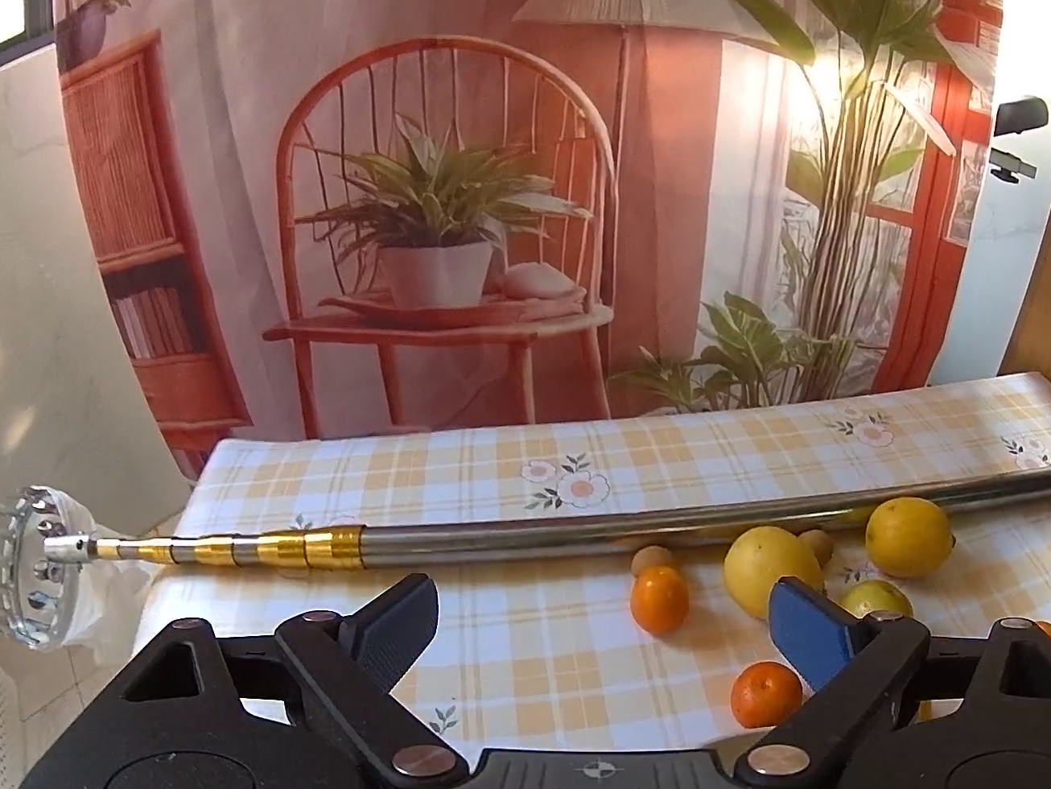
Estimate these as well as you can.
1. Is the small orange citrus near [658, 599] more than 0.02 m wide, edge to edge?
Options: Yes | No
Yes
2. hey which is further back, the long metal rod near [685, 526] or the small orange citrus near [658, 599]
Options: the small orange citrus | the long metal rod
the long metal rod
3. Could you estimate how far the large lemon near [761, 555] is from the camera?
Options: 0.335 m | 0.172 m
0.335 m
